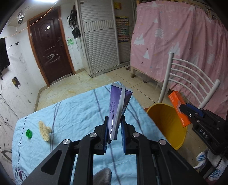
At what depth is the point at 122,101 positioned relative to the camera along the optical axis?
9.8 cm

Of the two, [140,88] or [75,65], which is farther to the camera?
[75,65]

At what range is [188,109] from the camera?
0.133 meters

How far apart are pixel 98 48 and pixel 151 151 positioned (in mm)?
1892

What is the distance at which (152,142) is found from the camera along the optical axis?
0.069m

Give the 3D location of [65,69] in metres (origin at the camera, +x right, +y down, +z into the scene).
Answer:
(-1.326, -0.750, 2.017)

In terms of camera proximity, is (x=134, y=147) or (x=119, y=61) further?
(x=119, y=61)

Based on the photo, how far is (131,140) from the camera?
7.3cm

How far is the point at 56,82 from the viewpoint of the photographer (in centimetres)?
202.1

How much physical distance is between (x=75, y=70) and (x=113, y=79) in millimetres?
1213

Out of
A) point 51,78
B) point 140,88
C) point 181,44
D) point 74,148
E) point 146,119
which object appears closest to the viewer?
point 74,148

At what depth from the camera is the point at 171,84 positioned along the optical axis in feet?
3.332

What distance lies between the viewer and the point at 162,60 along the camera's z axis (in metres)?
1.036

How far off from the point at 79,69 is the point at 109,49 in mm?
1024

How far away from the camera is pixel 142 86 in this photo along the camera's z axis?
1.543 metres

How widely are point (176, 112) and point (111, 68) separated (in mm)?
1895

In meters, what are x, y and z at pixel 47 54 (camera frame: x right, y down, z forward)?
(-1.679, -1.058, 1.505)

